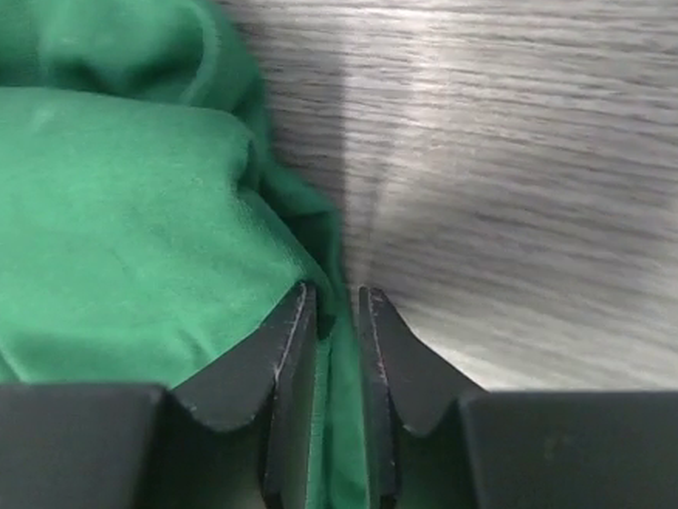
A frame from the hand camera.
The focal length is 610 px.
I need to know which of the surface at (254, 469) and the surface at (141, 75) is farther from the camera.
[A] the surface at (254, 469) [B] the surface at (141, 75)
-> B
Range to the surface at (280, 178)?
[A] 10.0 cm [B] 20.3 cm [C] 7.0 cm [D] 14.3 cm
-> D
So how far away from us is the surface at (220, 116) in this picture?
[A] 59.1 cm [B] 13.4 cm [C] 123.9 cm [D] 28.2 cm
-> B
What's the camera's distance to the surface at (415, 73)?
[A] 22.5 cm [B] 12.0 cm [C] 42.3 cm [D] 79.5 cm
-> B
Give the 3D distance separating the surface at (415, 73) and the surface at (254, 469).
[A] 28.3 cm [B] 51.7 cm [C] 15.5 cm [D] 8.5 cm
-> D
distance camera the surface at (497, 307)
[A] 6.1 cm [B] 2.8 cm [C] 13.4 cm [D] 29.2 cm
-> C
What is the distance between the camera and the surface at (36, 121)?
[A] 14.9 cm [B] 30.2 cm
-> A
